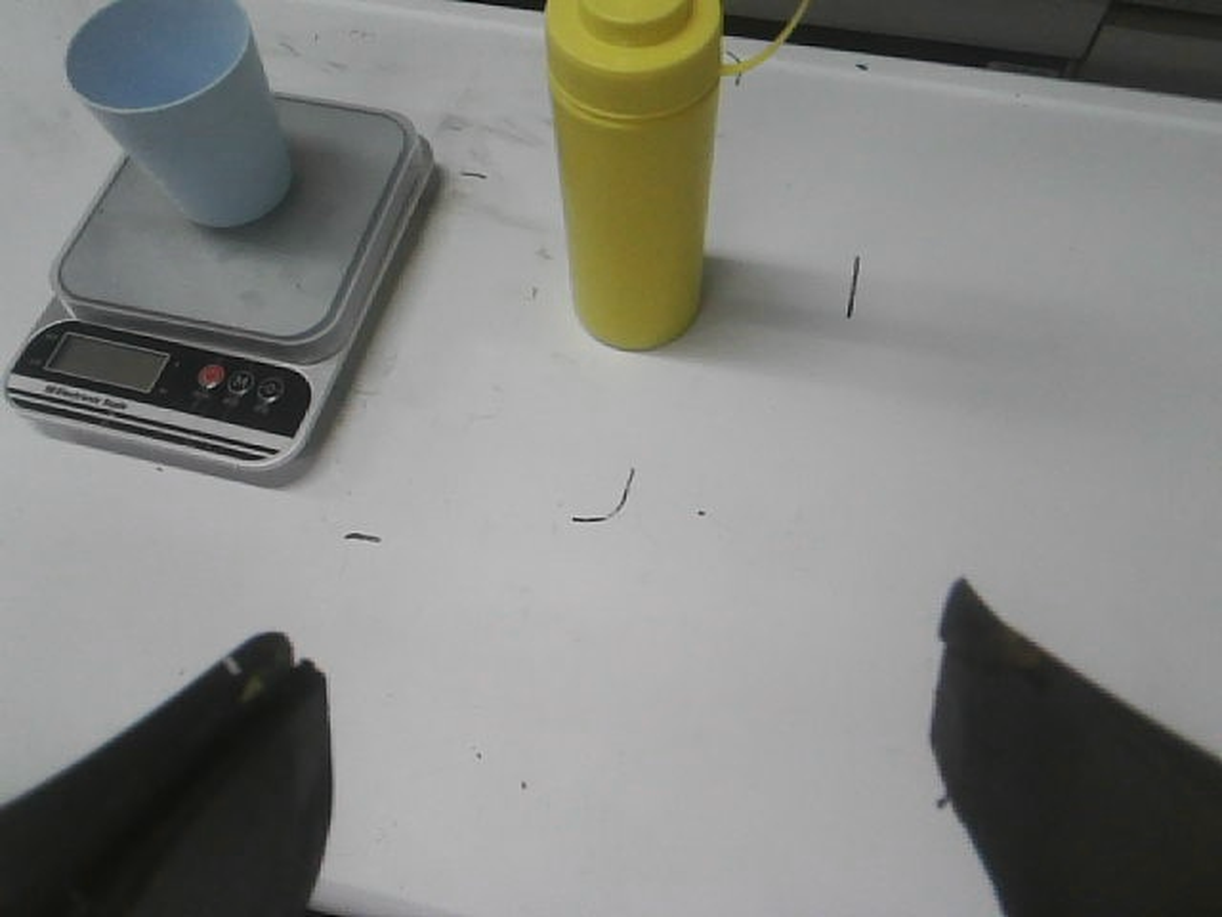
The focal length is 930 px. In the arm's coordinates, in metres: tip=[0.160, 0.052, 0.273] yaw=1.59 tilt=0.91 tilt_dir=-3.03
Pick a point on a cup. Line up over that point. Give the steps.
Cup: pixel (167, 71)
Spot straight below the gripper: (713, 898)
Error right in the picture ≈ -0.204 m
Error up in the picture ≈ 0.318 m
Picture right, in the arm's axes = (cos(yaw), sin(yaw)) = (cos(1.59), sin(1.59)) = (-0.019, 1.000)
Picture up, in the arm's axes = (-sin(yaw), cos(yaw)) = (-1.000, -0.019)
Move = error right × picture right + error up × picture up = -0.204 × (-0.019, 1.000) + 0.318 × (-1.000, -0.019) = (-0.314, -0.210) m
New position = tip + move = (0.160, 0.052) + (-0.314, -0.210) = (-0.154, -0.158) m
Distance to move = √((-0.314)² + (-0.210)²) = 0.378 m
Lined up already (within 0.02 m)? 0.378 ≥ 0.02, so no
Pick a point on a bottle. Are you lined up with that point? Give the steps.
Bottle: pixel (634, 65)
Spot straight below the gripper: (713, 898)
Error right in the picture ≈ 0.001 m
Error up in the picture ≈ 0.224 m
Picture right, in the arm's axes = (cos(yaw), sin(yaw)) = (cos(1.59), sin(1.59)) = (-0.019, 1.000)
Picture up, in the arm's axes = (-sin(yaw), cos(yaw)) = (-1.000, -0.019)
Move = error right × picture right + error up × picture up = 0.001 × (-0.019, 1.000) + 0.224 × (-1.000, -0.019) = (-0.224, -0.003) m
New position = tip + move = (0.160, 0.052) + (-0.224, -0.003) = (-0.064, 0.049) m
Distance to move = √((-0.224)² + (-0.003)²) = 0.224 m
Lined up (within 0.02 m)? 0.224 ≥ 0.02, so no
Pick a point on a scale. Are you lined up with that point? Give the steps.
Scale: pixel (188, 344)
Spot straight below the gripper: (713, 898)
Error right in the picture ≈ -0.219 m
Error up in the picture ≈ 0.231 m
Picture right, in the arm's axes = (cos(yaw), sin(yaw)) = (cos(1.59), sin(1.59)) = (-0.019, 1.000)
Picture up, in the arm's axes = (-sin(yaw), cos(yaw)) = (-1.000, -0.019)
Move = error right × picture right + error up × picture up = -0.219 × (-0.019, 1.000) + 0.231 × (-1.000, -0.019) = (-0.227, -0.223) m
New position = tip + move = (0.160, 0.052) + (-0.227, -0.223) = (-0.067, -0.171) m
Distance to move = √((-0.227)² + (-0.223)²) = 0.318 m
Lined up (within 0.02 m)? 0.318 ≥ 0.02, so no
